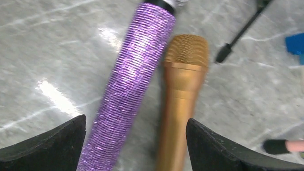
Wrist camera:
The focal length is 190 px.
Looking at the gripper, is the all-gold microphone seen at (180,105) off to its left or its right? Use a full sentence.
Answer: The side of the gripper that the all-gold microphone seen at (180,105) is on is the right.
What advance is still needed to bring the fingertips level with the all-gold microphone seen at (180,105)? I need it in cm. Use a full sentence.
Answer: To be level with the all-gold microphone seen at (180,105), the gripper must still advance 3.7 cm.
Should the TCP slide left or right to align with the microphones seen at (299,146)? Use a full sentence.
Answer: The microphones seen at (299,146) is positioned to the gripper's right.
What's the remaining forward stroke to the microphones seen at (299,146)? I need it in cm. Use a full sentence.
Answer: The gripper's remaining advance to be level with the microphones seen at (299,146) is 1.8 cm.
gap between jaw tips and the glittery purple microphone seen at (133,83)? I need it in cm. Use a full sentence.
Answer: Right now, the glittery purple microphone seen at (133,83) is 4.7 cm from the gripper tips.
